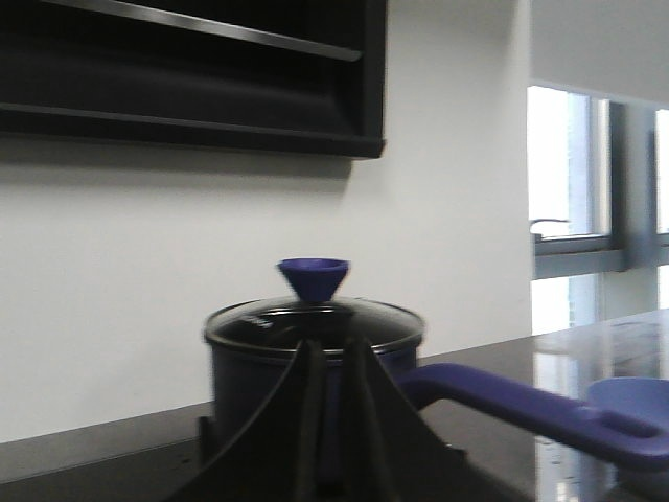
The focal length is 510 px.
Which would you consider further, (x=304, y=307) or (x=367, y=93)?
(x=367, y=93)

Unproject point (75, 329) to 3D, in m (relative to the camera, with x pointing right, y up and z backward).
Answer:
(-0.271, -0.104, -0.543)

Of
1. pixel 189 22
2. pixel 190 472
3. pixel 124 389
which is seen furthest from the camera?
pixel 124 389

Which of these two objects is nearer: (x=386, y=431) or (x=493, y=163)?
(x=386, y=431)

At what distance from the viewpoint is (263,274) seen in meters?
0.648

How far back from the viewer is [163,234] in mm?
582

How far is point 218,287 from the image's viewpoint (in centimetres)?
61.9

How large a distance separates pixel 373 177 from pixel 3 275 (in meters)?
0.454

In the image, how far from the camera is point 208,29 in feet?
1.707

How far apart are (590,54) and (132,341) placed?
961 mm

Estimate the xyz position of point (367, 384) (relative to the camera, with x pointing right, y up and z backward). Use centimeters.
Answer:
(0.5, -2.5, -8.4)

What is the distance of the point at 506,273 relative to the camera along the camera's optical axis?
880 mm

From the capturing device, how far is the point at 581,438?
20.1 centimetres

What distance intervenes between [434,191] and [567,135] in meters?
0.964

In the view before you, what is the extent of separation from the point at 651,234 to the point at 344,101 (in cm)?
130.9

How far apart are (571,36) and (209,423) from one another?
0.932 metres

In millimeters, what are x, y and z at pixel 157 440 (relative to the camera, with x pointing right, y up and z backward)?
(-178, -211, -520)

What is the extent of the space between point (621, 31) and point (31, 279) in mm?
1136

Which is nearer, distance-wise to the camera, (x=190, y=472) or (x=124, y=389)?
(x=190, y=472)

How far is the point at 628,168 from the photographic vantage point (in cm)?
156.6

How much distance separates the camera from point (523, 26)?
34.24 inches

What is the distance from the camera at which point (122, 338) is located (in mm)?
568

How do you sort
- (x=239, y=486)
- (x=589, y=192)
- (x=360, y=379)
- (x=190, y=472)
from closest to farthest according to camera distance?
(x=239, y=486), (x=360, y=379), (x=190, y=472), (x=589, y=192)
